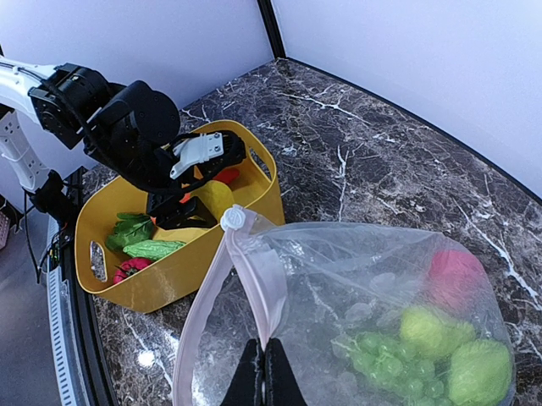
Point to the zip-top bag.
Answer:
[355,279]

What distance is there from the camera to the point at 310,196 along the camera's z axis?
18.15 inches

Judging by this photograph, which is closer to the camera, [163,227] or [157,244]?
[163,227]

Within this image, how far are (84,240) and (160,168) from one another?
0.197 meters

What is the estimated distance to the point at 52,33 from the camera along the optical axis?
0.506 meters

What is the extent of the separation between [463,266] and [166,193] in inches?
14.81

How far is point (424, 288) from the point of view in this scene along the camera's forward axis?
0.908 feet

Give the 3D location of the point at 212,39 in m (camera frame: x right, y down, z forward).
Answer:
(-0.147, -0.482, 0.750)

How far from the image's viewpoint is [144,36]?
2.121 feet

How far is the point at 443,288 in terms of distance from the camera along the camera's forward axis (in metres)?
0.274

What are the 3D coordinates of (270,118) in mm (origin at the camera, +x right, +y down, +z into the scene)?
(17, -188, 625)

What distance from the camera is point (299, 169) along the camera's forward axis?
1.655ft

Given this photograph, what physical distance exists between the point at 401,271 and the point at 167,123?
0.965 feet

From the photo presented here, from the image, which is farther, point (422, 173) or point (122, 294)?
point (422, 173)

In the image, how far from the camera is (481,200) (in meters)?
0.363

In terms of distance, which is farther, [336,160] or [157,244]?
[336,160]

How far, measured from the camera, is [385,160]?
1.524ft

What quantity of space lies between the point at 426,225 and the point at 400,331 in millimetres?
180
